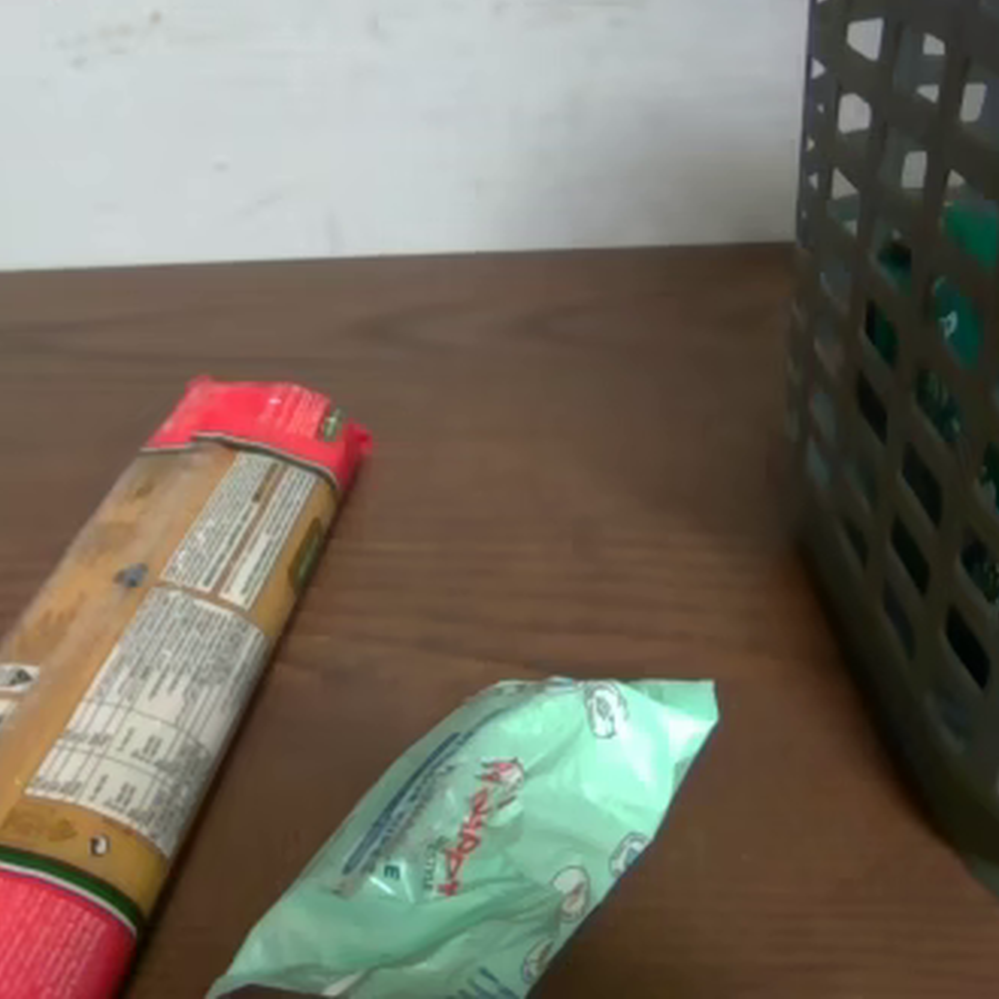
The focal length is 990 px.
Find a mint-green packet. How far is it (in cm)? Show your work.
Location: (494, 834)
Opposite edges: (382, 775), (570, 932)
Apparent size = √((570 - 382)² + (932 - 775)²) = 245 px
True size ≈ 5.7 cm
Depth = focal length × true size / apparent size = 990 × 5.7 / 245 = 23.0 cm
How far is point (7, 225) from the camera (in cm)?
61.2
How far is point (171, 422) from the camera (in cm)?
41.2
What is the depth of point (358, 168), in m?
0.58
